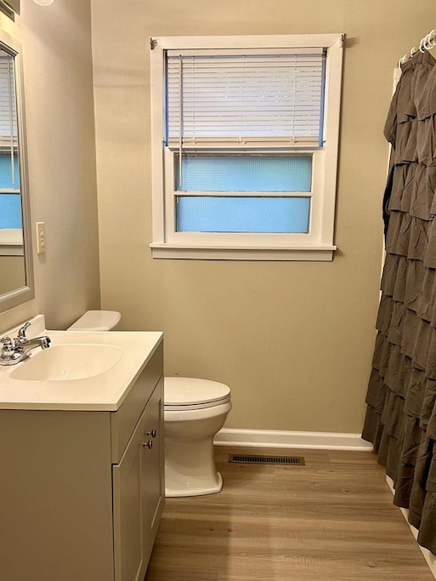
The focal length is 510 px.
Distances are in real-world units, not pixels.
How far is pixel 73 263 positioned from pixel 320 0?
69.9 inches

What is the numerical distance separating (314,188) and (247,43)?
80 centimetres

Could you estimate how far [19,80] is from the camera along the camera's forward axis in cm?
174

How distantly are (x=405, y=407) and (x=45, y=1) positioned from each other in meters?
1.98

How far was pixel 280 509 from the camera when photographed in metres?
2.32

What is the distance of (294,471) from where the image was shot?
2661 mm

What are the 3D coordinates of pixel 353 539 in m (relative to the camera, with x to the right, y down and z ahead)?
(0.56, 1.03, 2.12)

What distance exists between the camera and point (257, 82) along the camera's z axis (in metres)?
2.68

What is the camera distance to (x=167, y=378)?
255 centimetres

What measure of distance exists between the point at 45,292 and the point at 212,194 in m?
1.12

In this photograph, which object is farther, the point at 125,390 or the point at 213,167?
the point at 213,167

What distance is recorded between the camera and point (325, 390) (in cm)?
288

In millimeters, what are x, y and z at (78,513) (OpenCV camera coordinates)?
(-352, 563, 1278)

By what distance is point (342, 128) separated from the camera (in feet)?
8.75

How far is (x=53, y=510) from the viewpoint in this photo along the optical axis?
4.19 ft

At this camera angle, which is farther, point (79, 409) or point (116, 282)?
point (116, 282)

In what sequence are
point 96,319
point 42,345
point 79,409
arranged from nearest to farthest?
point 79,409 < point 42,345 < point 96,319

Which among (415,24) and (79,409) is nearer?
(79,409)

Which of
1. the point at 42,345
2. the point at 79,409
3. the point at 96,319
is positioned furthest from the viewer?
the point at 96,319

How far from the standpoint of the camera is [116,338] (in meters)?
1.83

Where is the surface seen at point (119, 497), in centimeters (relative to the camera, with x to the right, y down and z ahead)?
(-25, 53, 129)

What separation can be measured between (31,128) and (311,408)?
2021mm

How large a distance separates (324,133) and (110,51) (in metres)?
1.19
